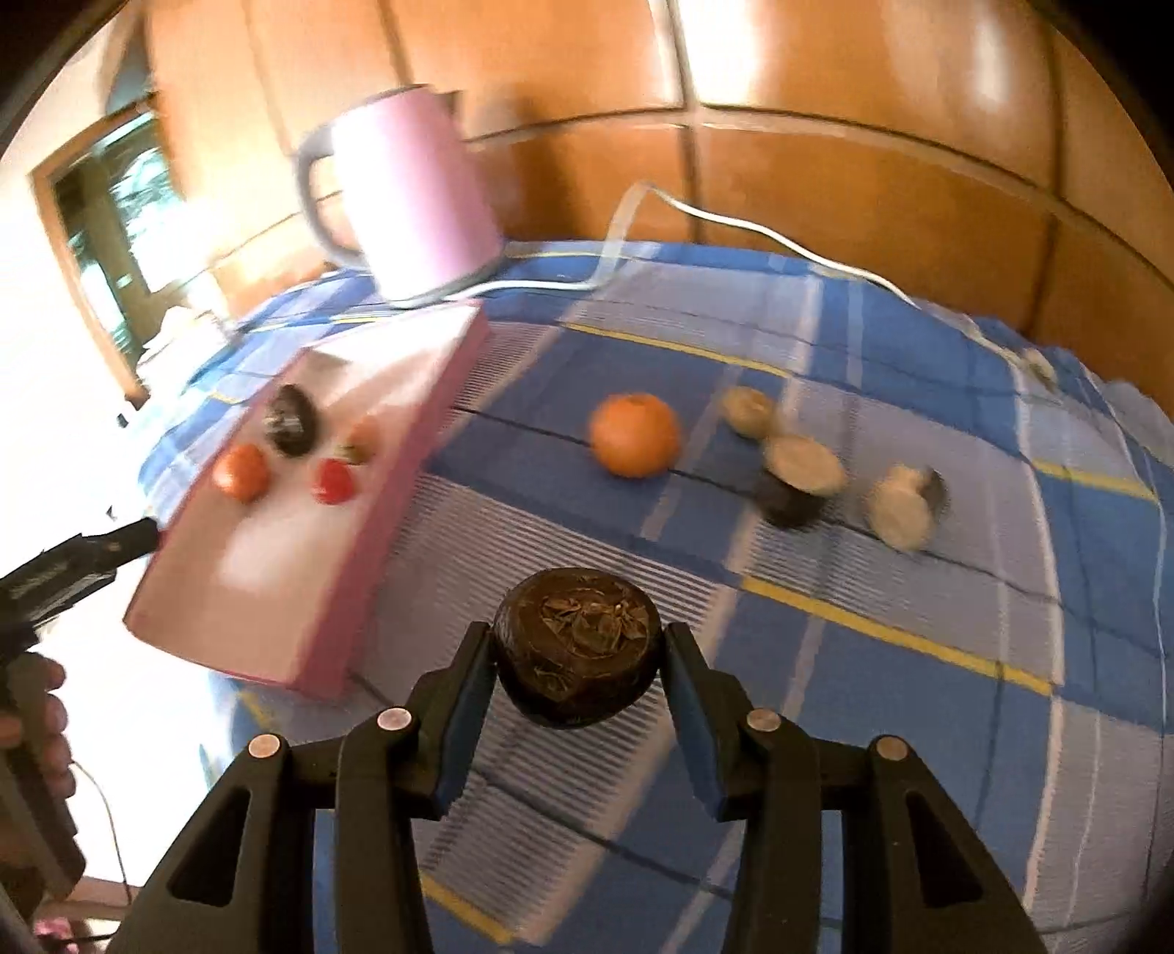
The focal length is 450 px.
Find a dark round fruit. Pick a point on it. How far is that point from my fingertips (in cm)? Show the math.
Where the fingertips would meet: pixel (580, 637), depth ≈ 12.9 cm
Dark round fruit: pixel (577, 637), depth ≈ 10.4 cm
Ahead = object depth − fingertip depth = 10.4 − 12.9 = -2.5 cm
Right of the fingertips ≈ -0.1 cm
Down from the fingertips ≈ -0.7 cm
Straight-line distance = √(ahead² + right² + down²) = √((-2.5)² + (-0.1)² + (-0.7)²) = 2.6 cm
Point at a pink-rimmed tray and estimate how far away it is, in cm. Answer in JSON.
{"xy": [258, 591], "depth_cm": 19.7}
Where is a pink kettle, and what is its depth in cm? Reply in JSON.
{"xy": [413, 200], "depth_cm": 33.5}
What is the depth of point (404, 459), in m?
0.21
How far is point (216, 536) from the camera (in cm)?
23.6
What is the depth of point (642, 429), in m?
0.19
